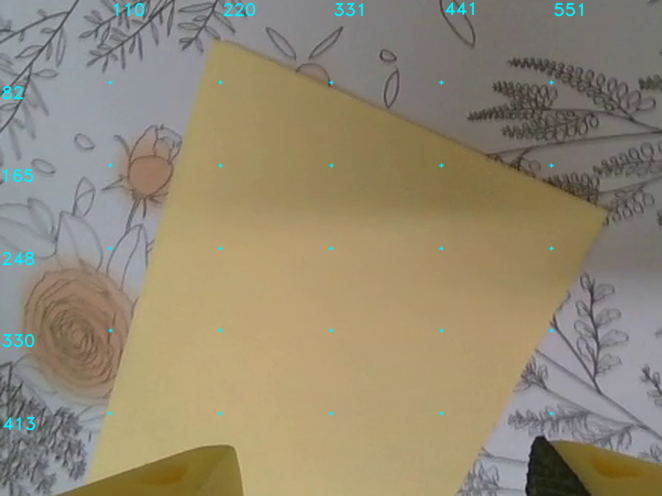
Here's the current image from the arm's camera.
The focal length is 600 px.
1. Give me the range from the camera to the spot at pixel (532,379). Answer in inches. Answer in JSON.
{"result_in": 5.1}
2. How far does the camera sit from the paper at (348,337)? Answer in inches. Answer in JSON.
{"result_in": 5.7}
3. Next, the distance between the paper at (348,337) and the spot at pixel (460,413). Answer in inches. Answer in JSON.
{"result_in": 1.3}
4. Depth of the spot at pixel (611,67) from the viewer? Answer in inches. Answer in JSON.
{"result_in": 4.4}
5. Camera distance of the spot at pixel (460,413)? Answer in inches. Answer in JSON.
{"result_in": 5.4}
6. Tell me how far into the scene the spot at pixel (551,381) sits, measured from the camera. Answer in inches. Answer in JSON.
{"result_in": 5.1}
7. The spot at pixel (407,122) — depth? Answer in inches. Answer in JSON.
{"result_in": 5.0}
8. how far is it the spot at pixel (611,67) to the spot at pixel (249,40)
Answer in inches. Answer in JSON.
{"result_in": 3.1}
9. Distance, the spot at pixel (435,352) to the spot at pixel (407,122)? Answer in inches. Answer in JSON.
{"result_in": 2.1}
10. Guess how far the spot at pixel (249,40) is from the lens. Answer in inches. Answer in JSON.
{"result_in": 5.4}
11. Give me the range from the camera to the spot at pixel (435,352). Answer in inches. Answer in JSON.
{"result_in": 5.4}
